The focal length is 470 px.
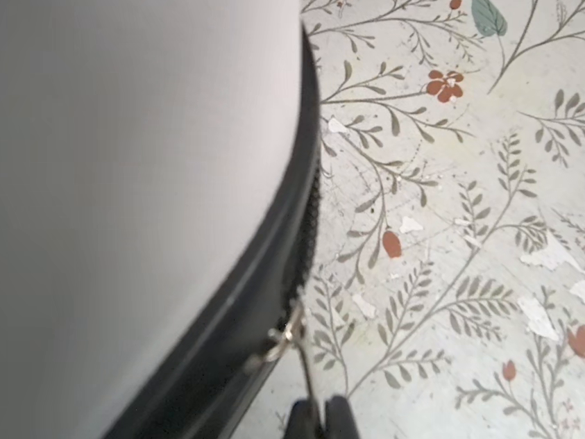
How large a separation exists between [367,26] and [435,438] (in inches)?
6.77

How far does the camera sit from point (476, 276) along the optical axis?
0.19m

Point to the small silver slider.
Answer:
[282,335]

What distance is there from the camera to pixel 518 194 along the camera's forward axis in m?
0.20

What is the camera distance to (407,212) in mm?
196

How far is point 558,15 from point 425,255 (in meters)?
0.15

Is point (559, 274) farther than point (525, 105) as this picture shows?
No

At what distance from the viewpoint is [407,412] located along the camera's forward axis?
0.17 meters

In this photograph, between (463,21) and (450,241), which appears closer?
(450,241)

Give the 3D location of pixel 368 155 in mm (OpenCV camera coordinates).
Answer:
(34, -27, 204)

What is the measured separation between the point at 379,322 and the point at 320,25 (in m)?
0.14

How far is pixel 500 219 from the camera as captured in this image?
19.5 centimetres

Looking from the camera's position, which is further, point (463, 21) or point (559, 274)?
point (463, 21)

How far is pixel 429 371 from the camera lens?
0.585ft

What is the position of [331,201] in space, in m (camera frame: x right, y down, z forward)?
(0.017, -0.008, 0.198)

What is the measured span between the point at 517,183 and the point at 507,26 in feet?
0.27

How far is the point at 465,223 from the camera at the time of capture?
0.20 metres

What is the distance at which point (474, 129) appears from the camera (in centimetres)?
20.8
